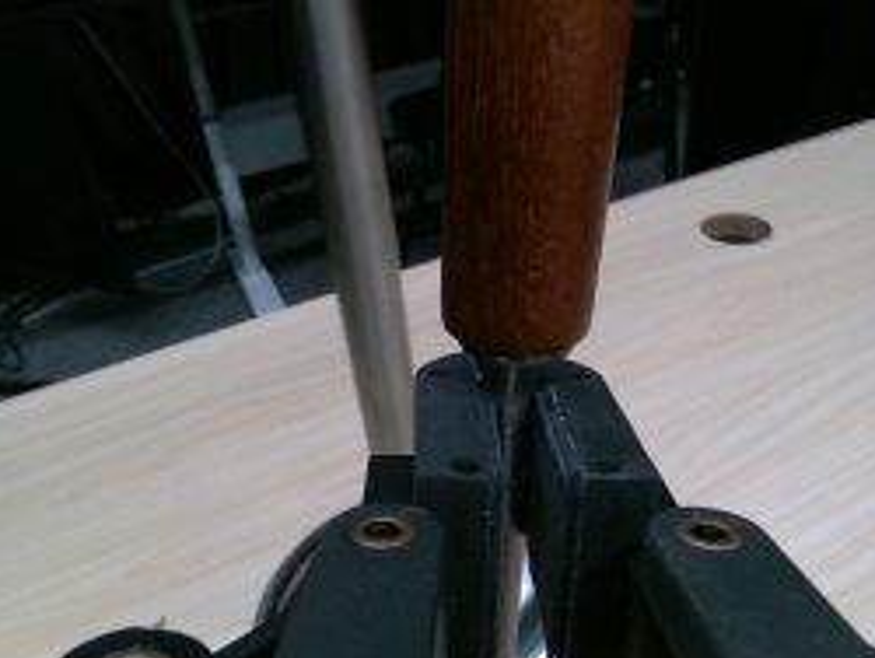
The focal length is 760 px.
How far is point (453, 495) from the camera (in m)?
0.082
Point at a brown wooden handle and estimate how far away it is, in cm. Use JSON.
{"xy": [537, 50], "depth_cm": 8.3}
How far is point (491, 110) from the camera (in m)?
0.087
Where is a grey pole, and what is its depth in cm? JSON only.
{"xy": [362, 309], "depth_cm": 21.2}
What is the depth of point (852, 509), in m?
0.346
